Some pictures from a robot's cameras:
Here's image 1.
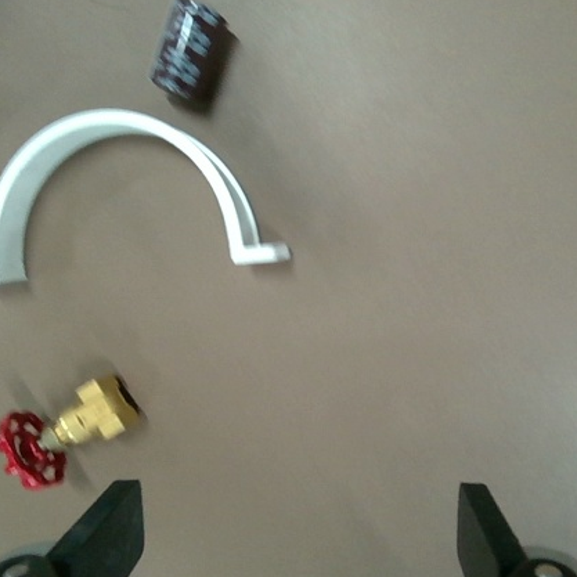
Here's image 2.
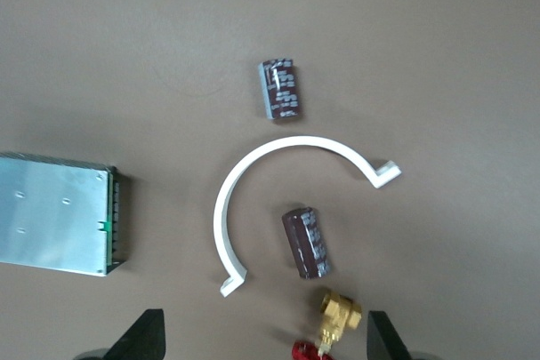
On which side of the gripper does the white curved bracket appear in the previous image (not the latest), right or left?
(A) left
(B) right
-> (A)
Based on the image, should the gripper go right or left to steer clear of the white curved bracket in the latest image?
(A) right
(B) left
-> (B)
